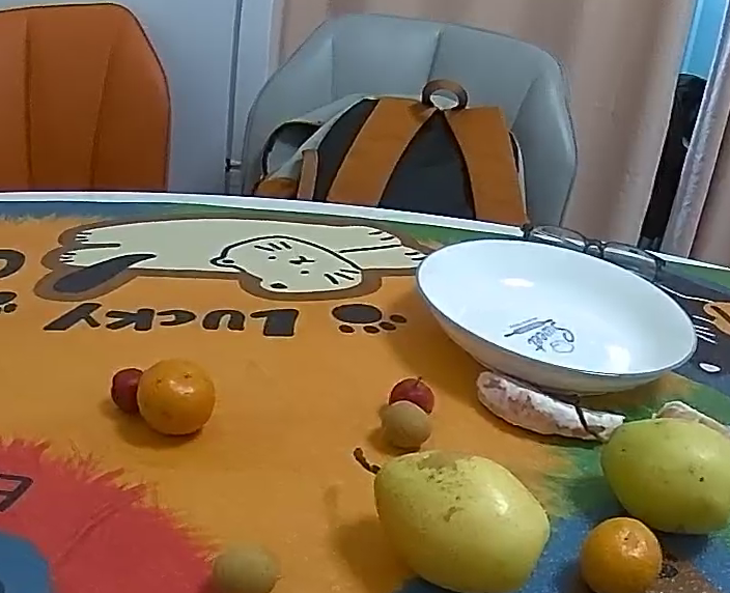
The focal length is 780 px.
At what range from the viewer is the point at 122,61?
3.873 ft

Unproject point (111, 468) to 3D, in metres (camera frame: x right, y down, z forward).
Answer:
(-0.137, 0.087, 0.390)

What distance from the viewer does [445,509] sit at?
31.3 centimetres

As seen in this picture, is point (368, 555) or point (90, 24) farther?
point (90, 24)

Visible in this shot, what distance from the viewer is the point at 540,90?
3.506 ft

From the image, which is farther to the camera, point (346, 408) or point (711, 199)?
point (711, 199)

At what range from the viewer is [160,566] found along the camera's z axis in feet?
1.085

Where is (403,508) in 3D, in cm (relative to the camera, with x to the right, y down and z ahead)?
(1.6, 9.1, 32.4)

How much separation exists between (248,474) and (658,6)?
1.684 m

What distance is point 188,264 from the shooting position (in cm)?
62.2

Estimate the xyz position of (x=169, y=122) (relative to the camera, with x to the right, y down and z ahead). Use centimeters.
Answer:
(-31.5, -28.8, 120.4)

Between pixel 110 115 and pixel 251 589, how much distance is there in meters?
1.042

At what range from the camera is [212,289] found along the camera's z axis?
0.588m

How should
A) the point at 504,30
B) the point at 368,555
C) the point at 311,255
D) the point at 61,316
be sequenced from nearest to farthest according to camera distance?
1. the point at 368,555
2. the point at 61,316
3. the point at 311,255
4. the point at 504,30

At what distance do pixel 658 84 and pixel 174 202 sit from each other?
1411 mm

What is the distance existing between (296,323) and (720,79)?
157.3 cm

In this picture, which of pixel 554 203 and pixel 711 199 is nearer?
pixel 554 203

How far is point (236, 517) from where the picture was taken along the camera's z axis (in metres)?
0.365

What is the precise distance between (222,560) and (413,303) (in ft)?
1.050

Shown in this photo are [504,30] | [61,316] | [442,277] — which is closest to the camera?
[61,316]

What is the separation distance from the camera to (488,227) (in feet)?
2.517

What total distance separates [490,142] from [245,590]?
31.88 inches

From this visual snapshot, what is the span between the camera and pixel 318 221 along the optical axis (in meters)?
0.737
